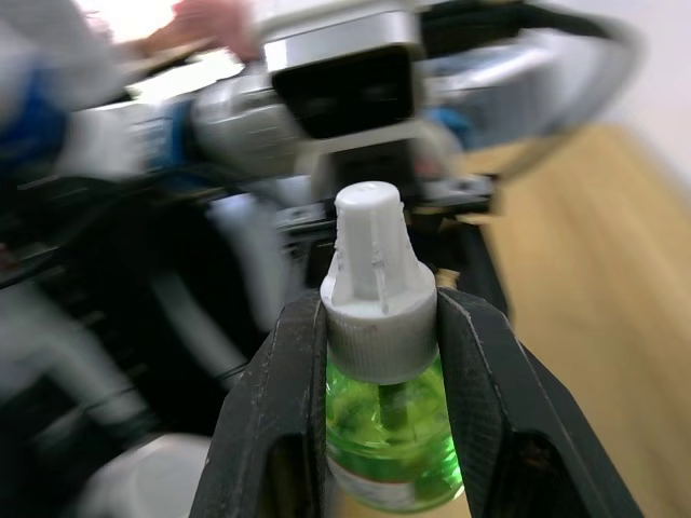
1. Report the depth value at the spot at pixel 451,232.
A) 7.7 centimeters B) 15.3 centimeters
B
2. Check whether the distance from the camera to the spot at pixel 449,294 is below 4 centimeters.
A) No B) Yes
A
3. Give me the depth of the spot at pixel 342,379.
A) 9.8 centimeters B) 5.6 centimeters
A
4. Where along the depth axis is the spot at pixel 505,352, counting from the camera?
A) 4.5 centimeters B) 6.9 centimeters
B
